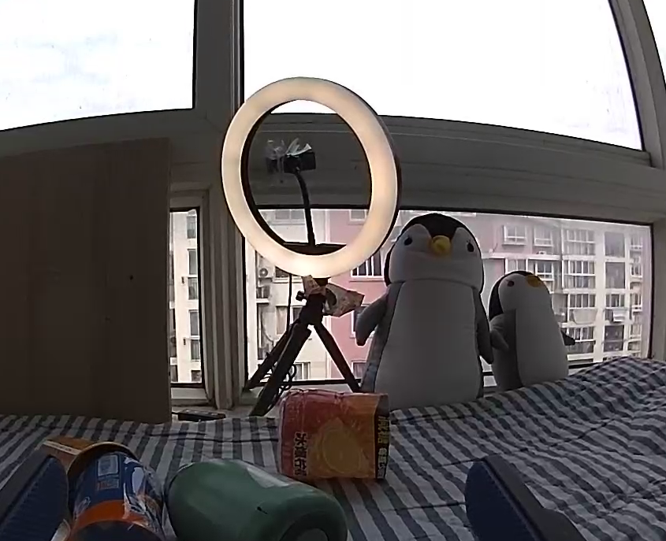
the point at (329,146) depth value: 69.5 cm
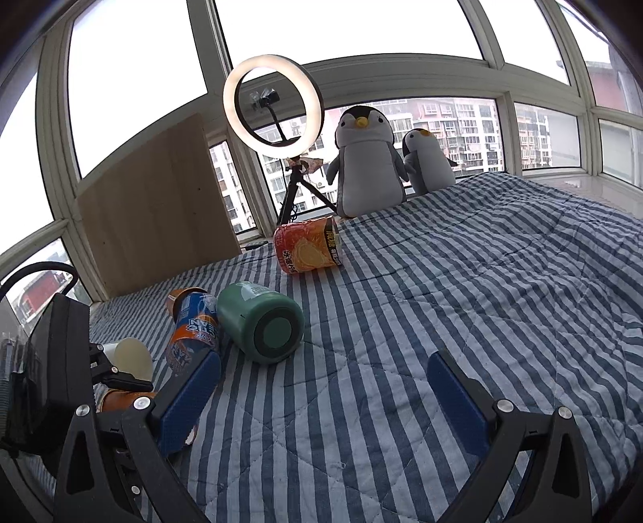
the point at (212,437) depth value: 18.2 cm
